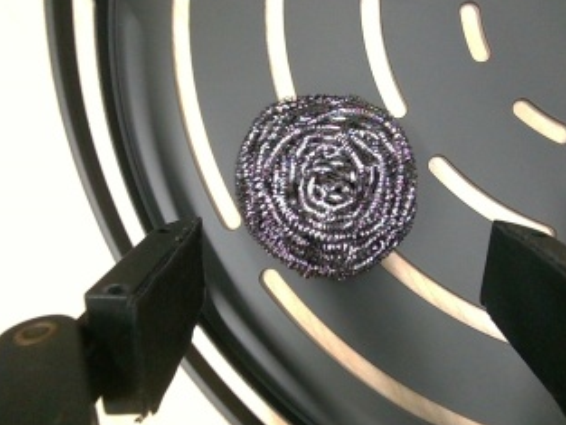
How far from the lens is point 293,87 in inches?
6.43

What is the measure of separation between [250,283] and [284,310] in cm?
1.8

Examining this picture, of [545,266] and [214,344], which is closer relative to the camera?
[545,266]

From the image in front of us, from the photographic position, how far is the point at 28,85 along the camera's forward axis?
178 mm

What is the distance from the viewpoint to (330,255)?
0.411ft

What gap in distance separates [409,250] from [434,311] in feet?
0.085

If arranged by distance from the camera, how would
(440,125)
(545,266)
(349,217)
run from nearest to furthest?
(545,266) → (349,217) → (440,125)

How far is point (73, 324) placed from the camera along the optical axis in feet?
0.210

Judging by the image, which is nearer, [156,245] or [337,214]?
[156,245]

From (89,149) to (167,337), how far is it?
0.293 feet

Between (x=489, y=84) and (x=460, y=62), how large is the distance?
1.5 cm

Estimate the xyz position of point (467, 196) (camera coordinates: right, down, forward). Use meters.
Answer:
(0.074, -0.006, 0.153)

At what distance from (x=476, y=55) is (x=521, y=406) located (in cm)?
14.0

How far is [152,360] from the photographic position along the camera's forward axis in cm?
7.0

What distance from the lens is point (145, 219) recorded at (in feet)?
0.537

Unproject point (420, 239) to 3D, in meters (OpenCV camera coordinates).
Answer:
(0.055, 0.011, 0.154)

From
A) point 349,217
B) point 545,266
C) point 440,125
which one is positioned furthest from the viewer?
point 440,125

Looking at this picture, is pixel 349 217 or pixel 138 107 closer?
pixel 349 217

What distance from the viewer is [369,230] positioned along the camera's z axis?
0.401 feet

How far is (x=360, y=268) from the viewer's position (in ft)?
0.417

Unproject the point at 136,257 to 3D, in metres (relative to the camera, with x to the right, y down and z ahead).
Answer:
(-0.028, 0.009, 0.078)

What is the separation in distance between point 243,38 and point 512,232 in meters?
0.132

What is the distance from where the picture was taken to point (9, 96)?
0.586 ft
